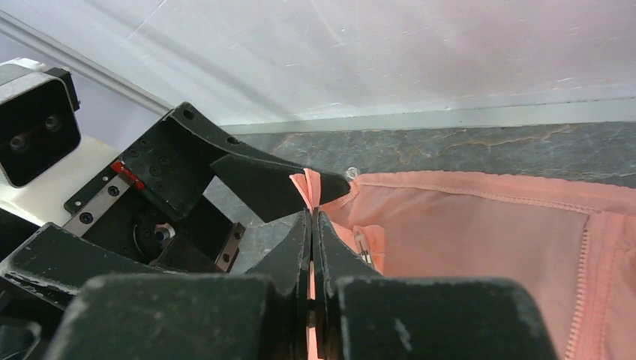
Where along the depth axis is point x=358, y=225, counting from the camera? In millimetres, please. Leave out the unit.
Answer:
336
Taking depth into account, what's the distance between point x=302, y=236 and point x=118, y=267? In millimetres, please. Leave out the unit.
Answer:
86
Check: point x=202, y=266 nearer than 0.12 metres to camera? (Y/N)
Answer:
N
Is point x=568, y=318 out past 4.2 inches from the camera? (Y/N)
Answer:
Y
